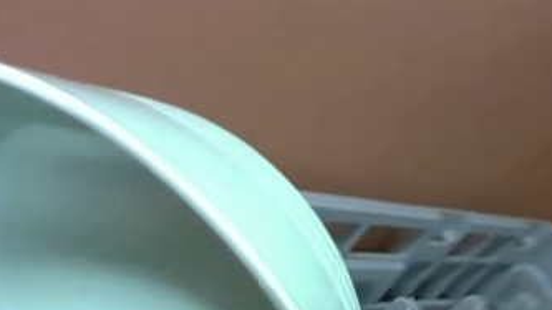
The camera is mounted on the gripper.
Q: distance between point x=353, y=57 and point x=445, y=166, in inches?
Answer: About 4.9 inches apart.
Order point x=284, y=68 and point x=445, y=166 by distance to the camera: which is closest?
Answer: Looks like point x=284, y=68.
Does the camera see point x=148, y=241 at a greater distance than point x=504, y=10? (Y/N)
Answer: N
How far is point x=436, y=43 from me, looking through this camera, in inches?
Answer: 9.9 inches from the camera.
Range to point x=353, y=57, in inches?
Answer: 9.5 inches, roughly.
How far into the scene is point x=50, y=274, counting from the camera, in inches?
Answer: 4.8 inches, roughly.
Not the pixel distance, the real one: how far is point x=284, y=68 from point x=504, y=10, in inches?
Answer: Roughly 4.4 inches.
